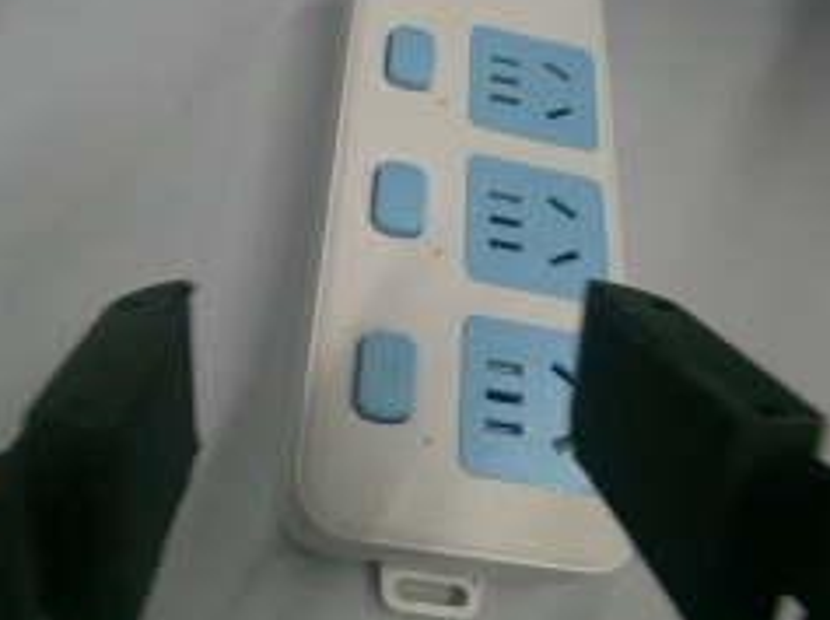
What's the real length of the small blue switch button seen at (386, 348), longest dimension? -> Roughly 19 mm
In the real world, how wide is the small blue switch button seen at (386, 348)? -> Roughly 12 mm
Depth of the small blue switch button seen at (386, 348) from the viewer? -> Roughly 156 mm
